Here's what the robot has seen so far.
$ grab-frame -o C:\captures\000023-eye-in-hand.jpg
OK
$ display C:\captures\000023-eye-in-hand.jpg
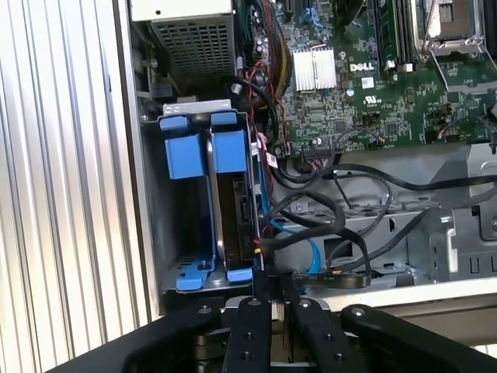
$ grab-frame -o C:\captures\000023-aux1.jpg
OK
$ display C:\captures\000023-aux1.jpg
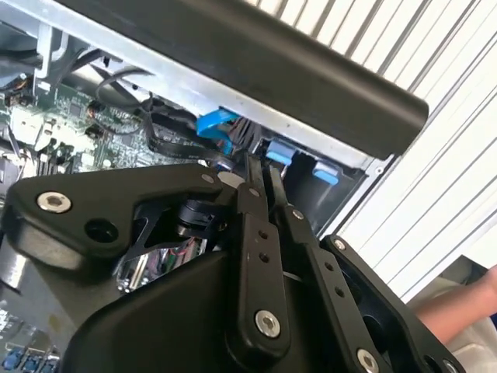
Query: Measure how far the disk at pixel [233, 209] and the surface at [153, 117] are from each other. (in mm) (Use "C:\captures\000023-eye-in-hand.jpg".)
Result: About 82 millimetres.
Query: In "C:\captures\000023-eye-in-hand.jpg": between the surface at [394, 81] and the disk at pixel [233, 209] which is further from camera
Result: The surface at [394, 81] is further away.
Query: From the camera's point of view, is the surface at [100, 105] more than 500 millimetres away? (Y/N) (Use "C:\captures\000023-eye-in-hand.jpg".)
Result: N
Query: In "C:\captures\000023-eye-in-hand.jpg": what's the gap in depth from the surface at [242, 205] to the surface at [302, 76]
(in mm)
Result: My estimate is 123 millimetres.
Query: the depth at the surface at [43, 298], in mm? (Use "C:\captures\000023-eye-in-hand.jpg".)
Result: The depth is 343 millimetres.
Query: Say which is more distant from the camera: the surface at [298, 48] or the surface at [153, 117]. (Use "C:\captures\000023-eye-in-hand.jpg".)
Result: The surface at [298, 48], I'd say.
